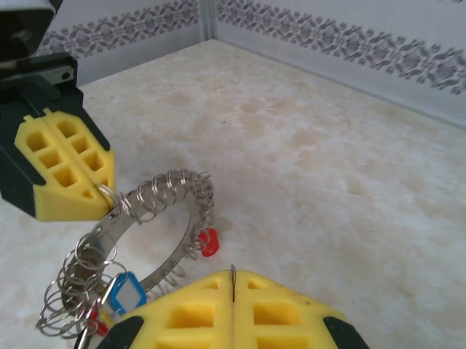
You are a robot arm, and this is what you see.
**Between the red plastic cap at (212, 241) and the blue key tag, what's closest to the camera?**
The blue key tag

